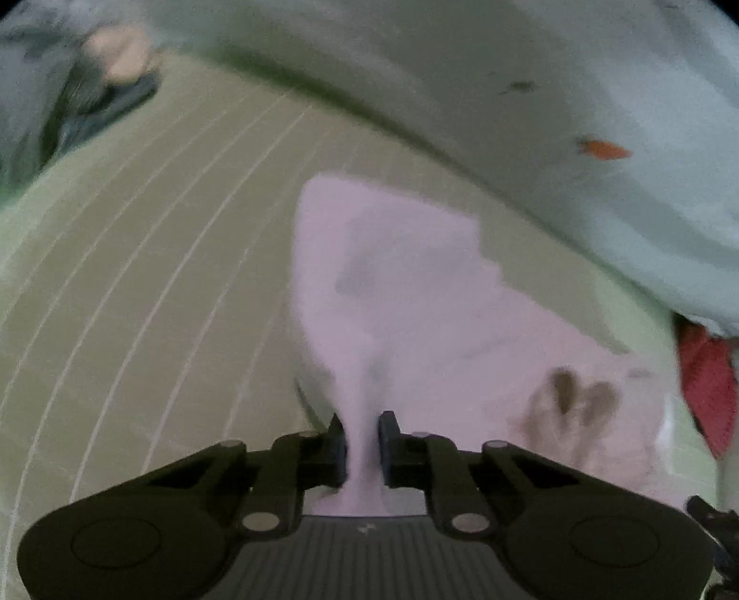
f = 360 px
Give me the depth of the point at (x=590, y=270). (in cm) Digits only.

45.7

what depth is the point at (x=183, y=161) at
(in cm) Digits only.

27.6

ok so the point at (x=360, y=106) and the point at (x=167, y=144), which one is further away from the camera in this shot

point at (x=360, y=106)

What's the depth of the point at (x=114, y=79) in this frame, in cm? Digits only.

26.6

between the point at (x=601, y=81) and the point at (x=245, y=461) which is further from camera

point at (x=601, y=81)

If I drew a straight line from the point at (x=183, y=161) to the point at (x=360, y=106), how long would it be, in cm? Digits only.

23.4

